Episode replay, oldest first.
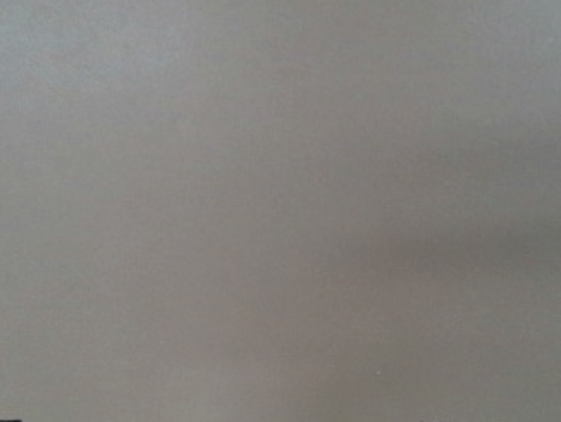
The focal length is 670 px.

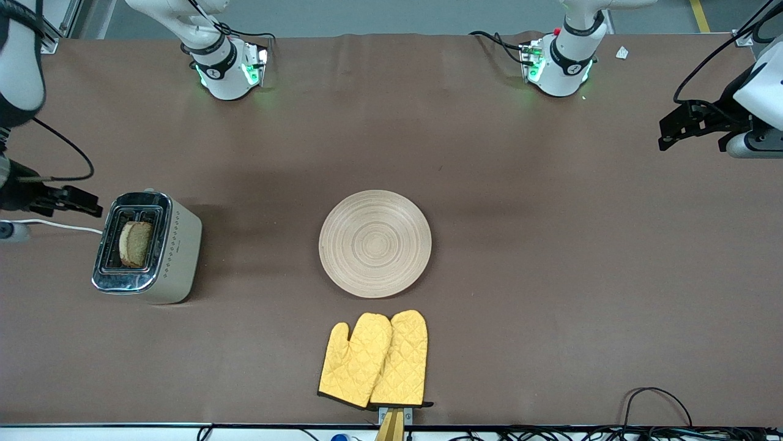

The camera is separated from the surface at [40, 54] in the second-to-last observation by 60.7 cm.
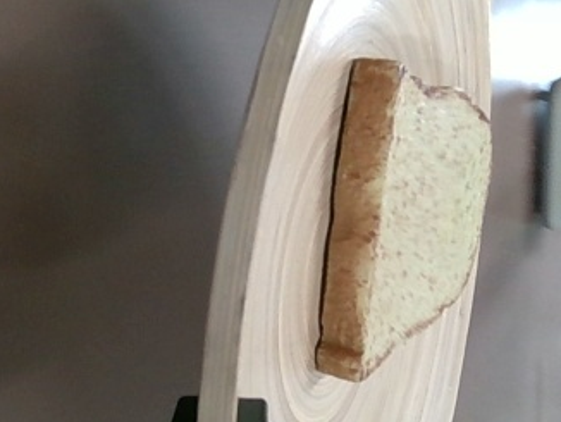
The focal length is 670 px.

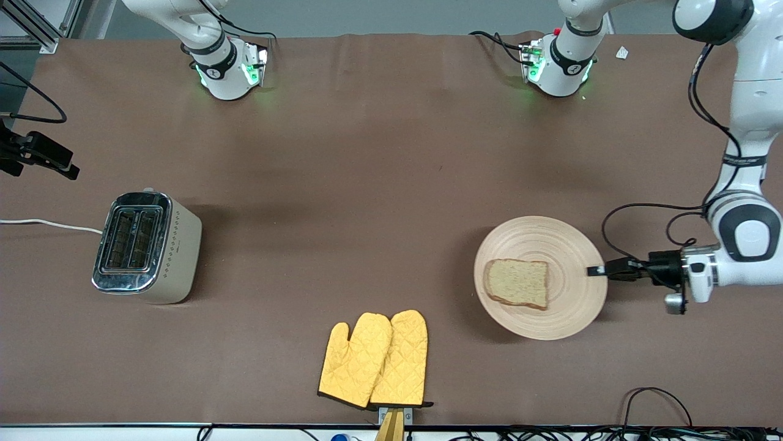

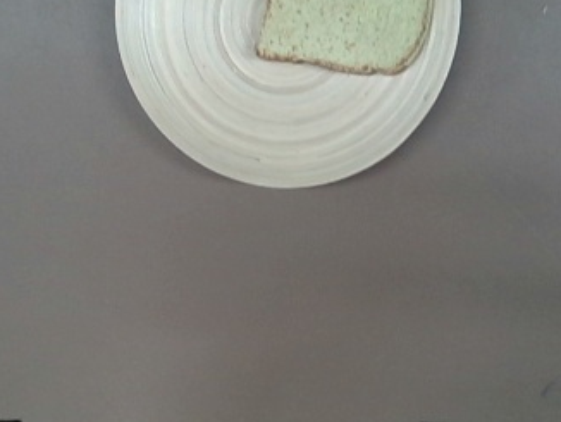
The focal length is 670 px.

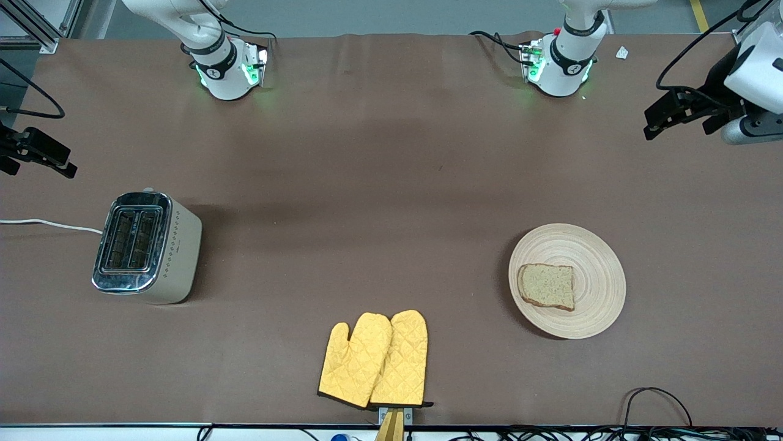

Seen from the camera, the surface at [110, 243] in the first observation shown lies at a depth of 64.1 cm.
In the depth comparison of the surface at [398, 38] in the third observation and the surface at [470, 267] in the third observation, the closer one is the surface at [398, 38] in the third observation.
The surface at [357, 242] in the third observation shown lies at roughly 23.9 cm from the camera.
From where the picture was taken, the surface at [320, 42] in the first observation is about 60.2 cm away.
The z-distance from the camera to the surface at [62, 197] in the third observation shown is 27.3 cm.
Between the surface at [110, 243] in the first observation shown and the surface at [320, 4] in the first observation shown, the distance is 29.8 cm.
